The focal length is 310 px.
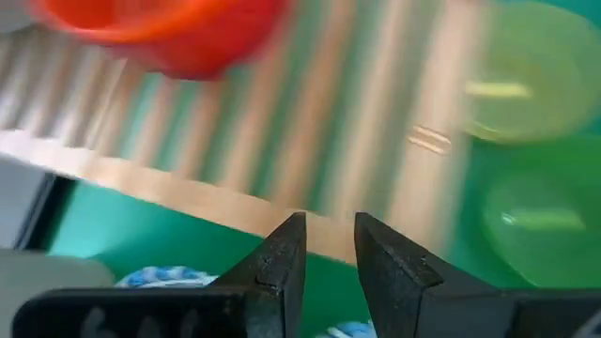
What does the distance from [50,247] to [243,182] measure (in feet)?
1.171

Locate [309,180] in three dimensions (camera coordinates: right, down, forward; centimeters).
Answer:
(0.3, 0.3, 12.3)

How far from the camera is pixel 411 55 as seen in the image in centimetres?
12.2

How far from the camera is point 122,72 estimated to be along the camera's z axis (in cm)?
16.0

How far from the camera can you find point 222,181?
0.435 ft

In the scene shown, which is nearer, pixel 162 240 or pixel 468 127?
pixel 468 127

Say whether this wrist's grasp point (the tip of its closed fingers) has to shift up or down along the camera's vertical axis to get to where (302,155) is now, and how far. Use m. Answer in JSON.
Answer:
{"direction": "up", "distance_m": 0.026}

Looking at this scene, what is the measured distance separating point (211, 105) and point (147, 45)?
0.137ft

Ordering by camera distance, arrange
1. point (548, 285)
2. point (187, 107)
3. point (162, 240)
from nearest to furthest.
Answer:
point (187, 107), point (548, 285), point (162, 240)

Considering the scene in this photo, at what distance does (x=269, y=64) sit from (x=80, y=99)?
11.0 centimetres

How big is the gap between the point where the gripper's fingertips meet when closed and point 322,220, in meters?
0.009

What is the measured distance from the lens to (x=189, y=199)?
0.135 m

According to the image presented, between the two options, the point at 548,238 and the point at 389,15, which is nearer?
the point at 389,15

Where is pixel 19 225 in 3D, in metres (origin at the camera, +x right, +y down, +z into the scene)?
(-0.339, 0.064, 0.360)

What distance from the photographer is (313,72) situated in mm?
131

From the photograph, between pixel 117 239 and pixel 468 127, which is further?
pixel 117 239

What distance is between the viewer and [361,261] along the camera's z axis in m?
0.095

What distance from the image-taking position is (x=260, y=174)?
0.424 feet

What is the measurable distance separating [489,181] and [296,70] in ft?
0.701

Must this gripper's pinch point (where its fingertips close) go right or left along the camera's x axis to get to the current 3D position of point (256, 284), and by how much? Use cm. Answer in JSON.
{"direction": "left", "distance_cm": 1.9}

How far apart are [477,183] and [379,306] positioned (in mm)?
226

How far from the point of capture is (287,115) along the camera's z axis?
5.16 inches

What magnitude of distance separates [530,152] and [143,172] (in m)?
0.289

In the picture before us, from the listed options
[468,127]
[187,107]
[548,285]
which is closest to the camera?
[187,107]

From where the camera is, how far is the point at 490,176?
26.1 cm

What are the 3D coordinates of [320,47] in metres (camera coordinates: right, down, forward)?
(0.008, -0.054, 0.132)

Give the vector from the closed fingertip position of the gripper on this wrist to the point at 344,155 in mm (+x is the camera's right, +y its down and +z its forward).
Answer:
(6, -26, 11)
